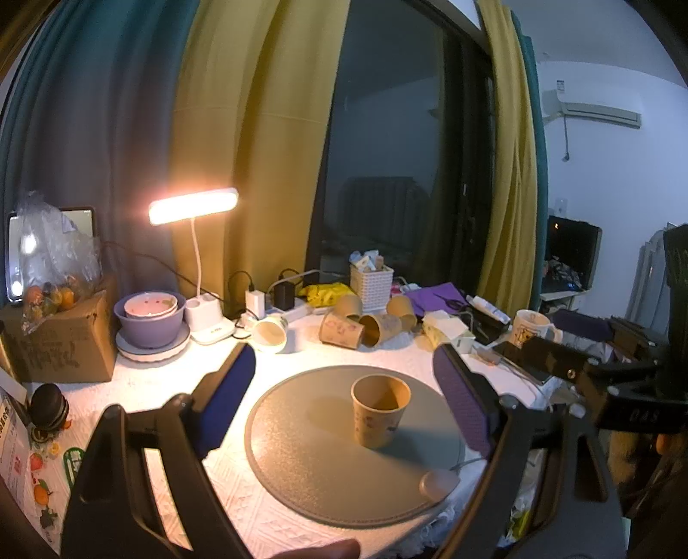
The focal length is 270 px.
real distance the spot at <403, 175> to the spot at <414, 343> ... 718 mm
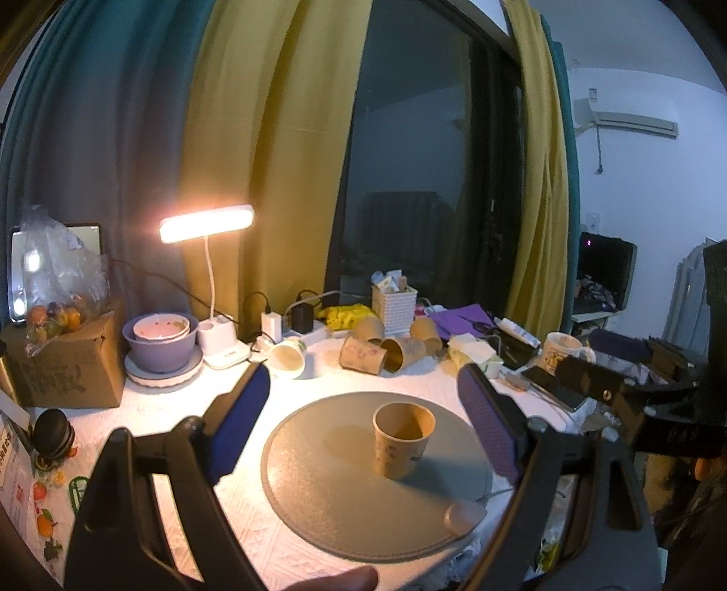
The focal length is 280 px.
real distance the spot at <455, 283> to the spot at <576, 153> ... 941 mm
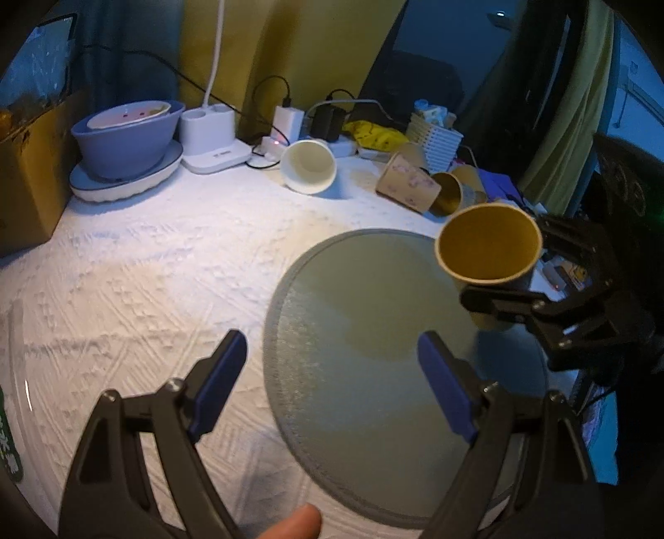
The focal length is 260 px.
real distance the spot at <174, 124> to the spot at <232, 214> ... 154 mm
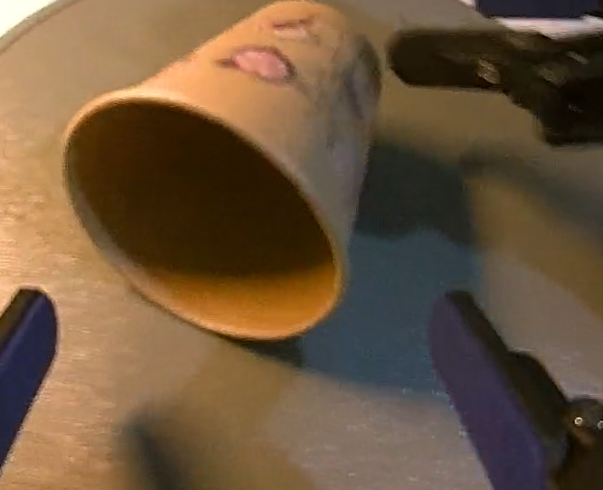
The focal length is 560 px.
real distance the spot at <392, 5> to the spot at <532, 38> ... 141 mm
